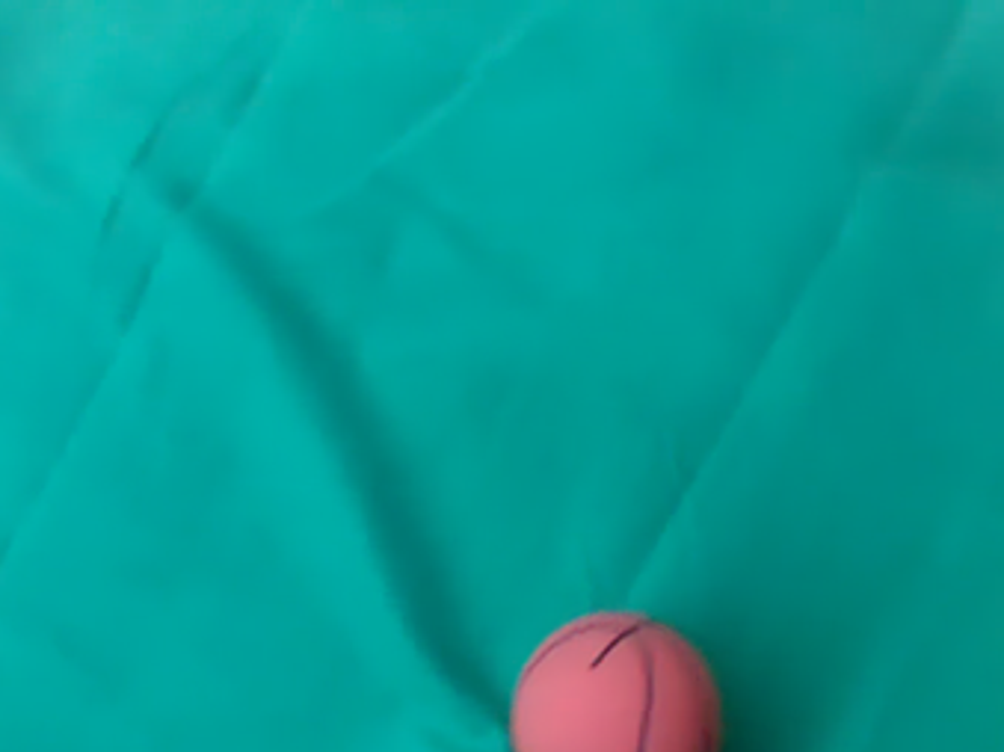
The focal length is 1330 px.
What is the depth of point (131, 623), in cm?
41.9
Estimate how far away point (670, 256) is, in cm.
41.8
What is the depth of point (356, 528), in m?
0.418
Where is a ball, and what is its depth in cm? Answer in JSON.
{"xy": [617, 726], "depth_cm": 36.6}
